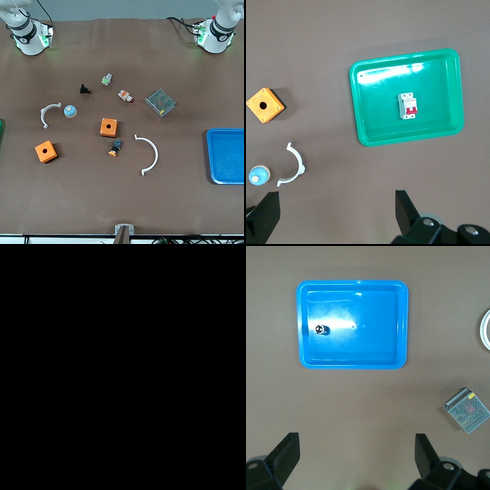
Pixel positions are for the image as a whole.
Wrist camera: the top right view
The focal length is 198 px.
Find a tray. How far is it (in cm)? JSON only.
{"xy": [379, 117], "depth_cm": 63.1}
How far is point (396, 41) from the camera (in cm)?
60.0
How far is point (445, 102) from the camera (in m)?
0.623
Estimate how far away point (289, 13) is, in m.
0.590
